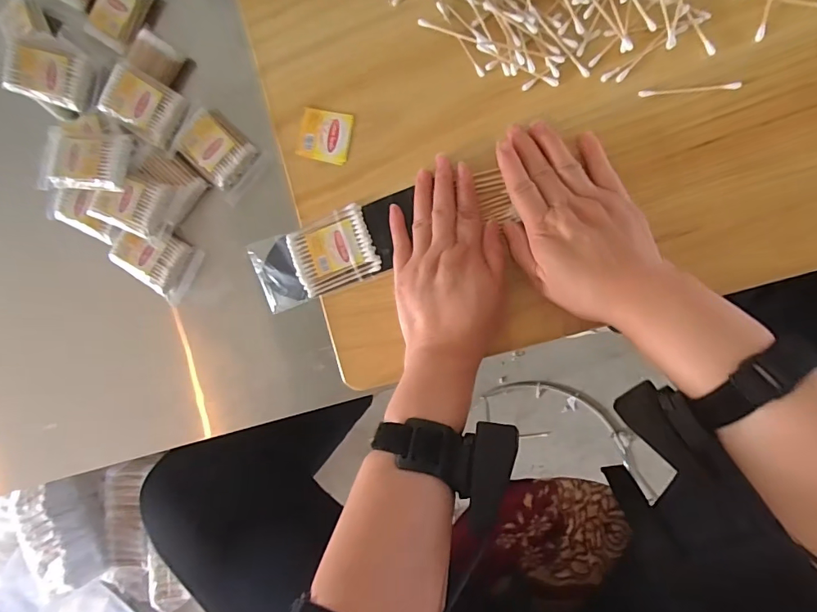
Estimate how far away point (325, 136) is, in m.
0.41
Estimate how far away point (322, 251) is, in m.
0.41
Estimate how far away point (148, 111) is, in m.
0.46
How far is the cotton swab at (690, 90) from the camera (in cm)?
36.5
